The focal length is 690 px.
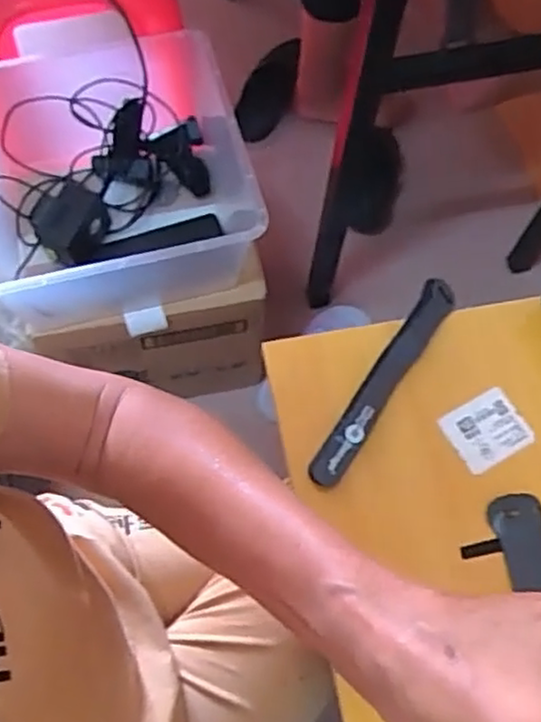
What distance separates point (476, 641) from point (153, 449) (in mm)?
180

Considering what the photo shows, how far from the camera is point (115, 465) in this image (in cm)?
35.1

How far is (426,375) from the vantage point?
2.039 ft

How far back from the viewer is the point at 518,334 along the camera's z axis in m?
0.592

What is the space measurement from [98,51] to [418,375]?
0.532m

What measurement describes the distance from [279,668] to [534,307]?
13.64 inches

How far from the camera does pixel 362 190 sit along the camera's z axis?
3.969 feet

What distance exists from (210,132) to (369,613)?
751 millimetres

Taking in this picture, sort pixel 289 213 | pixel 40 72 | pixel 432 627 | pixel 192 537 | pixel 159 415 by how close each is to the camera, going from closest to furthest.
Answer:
pixel 432 627 → pixel 192 537 → pixel 159 415 → pixel 40 72 → pixel 289 213

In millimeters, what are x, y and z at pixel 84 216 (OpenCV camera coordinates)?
(-217, -169, 798)

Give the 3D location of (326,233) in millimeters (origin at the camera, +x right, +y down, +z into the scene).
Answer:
(103, -234, 1265)

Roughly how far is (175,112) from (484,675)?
79.1 cm

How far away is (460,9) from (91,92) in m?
0.465

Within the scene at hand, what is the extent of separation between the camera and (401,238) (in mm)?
1212

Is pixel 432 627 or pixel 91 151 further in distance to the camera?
pixel 91 151

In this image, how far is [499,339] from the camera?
1.962 feet

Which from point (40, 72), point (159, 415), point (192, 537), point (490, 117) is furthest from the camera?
point (490, 117)

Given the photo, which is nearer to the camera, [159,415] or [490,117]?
[159,415]

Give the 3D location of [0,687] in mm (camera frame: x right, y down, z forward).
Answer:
(-107, 129, 279)

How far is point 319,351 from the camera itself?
1.790 ft

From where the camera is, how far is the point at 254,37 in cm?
137.4

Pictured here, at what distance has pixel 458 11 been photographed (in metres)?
0.845
